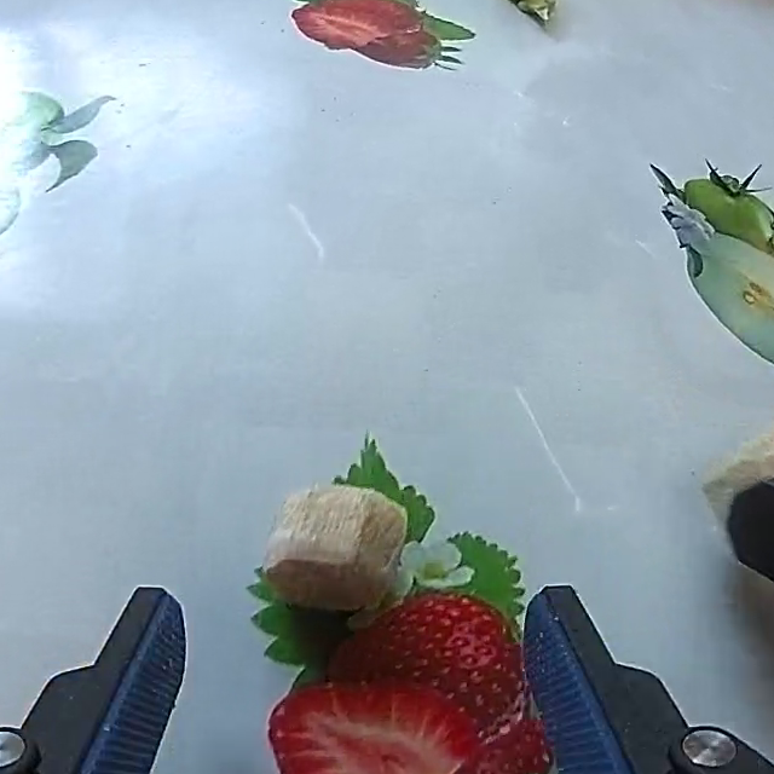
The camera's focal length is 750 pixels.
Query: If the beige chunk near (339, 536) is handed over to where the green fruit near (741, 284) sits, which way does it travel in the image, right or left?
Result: Right
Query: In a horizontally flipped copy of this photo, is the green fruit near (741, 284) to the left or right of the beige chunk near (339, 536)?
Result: Left
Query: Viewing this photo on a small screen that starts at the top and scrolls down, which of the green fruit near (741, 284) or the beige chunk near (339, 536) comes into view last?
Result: The beige chunk
